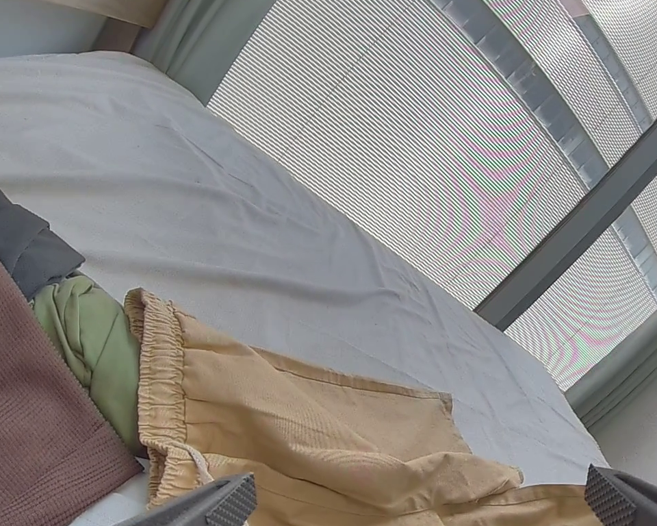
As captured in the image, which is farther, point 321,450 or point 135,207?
point 135,207

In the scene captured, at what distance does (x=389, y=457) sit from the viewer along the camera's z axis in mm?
252

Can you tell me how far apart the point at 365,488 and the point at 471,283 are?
1301 mm

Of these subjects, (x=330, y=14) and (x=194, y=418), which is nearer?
(x=194, y=418)

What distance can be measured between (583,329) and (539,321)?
29.1cm

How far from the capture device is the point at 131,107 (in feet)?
2.092

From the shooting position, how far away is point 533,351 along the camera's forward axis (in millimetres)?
1427

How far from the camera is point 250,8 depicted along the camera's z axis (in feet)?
2.860

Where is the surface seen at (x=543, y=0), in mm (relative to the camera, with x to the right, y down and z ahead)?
(677, -940, 922)

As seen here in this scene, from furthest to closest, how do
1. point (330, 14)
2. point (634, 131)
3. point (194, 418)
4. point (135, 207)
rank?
1. point (634, 131)
2. point (330, 14)
3. point (135, 207)
4. point (194, 418)

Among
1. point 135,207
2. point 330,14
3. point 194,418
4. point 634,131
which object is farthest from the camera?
point 634,131

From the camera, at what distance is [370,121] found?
111.2cm

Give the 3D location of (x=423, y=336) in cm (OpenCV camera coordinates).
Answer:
(19.6, 15.4, 71.2)

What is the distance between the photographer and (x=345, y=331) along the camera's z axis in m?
0.524

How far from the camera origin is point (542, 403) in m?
0.903

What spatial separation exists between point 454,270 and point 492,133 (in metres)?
0.549

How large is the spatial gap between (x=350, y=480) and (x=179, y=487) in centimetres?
11.9

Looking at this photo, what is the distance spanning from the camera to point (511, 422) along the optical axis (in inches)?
25.17

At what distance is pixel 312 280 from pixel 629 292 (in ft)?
5.355

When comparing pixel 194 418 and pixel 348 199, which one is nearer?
pixel 194 418

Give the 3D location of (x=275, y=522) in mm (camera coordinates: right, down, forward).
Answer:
(-44, 172, 206)

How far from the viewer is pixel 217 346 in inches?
10.13

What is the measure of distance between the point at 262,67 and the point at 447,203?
76.7cm
